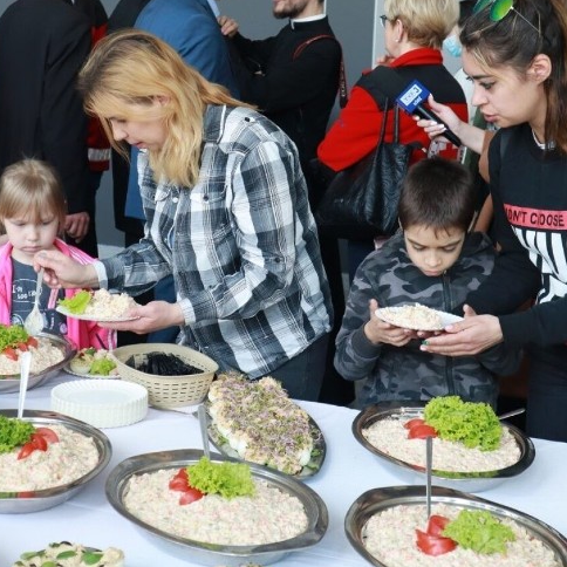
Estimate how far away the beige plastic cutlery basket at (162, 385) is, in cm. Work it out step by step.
Edge pixels: (116, 370), (218, 370)
True size ≈ 21.4 cm
Size in pixels = 218 − 116 = 102 px
Focal length ≈ 990 px
Depth = focal length × true size / size in pixels = 990 × 21.4 / 102 = 207.7 cm
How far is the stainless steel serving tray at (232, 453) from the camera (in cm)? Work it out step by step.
Edge pixels: (209, 440), (326, 445)
True size ≈ 21.8 cm
Size in pixels = √((326 − 209)² + (445 − 440)²) = 117 px
Depth = focal length × true size / size in pixels = 990 × 21.8 / 117 = 184.5 cm
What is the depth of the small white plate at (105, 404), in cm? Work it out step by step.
Edge pixels: (49, 402), (148, 402)
True size ≈ 19.9 cm
Size in pixels = 148 − 49 = 99 px
Depth = focal length × true size / size in pixels = 990 × 19.9 / 99 = 199.0 cm
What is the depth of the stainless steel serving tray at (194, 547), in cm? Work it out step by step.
Edge pixels: (105, 482), (321, 539)
True size ≈ 34.6 cm
Size in pixels = √((321 − 105)² + (539 − 482)²) = 223 px
Depth = focal length × true size / size in pixels = 990 × 34.6 / 223 = 153.6 cm
